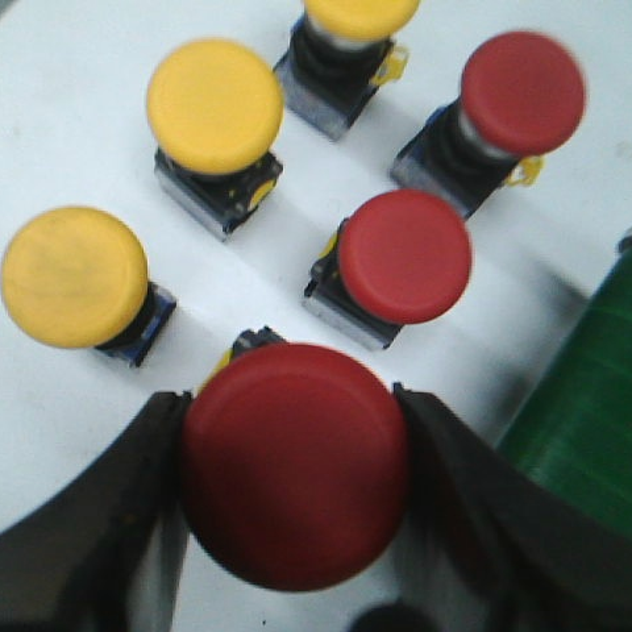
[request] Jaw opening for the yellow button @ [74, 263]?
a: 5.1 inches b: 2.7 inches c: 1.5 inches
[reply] c
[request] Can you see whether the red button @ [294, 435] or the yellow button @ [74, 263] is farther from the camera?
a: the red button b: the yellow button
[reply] b
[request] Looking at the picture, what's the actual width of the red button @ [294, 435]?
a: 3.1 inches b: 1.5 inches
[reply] b
